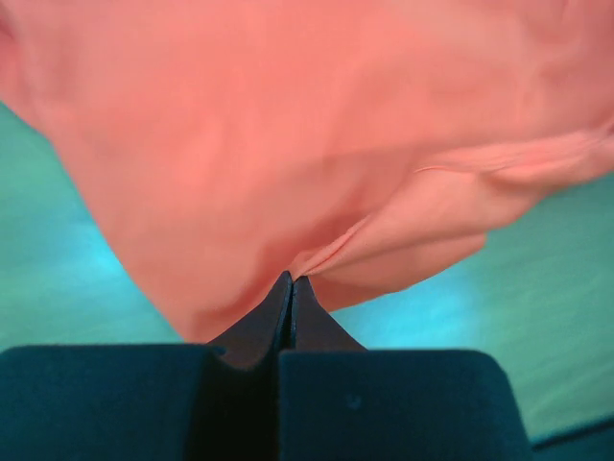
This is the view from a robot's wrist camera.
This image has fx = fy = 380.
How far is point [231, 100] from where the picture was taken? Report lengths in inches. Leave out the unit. 11.1
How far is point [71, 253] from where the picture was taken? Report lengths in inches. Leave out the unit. 10.8
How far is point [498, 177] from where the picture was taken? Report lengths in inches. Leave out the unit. 11.1
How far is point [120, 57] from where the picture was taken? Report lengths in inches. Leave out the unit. 10.6
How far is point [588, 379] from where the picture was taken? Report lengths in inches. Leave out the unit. 12.2
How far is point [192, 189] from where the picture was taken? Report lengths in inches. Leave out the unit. 10.7
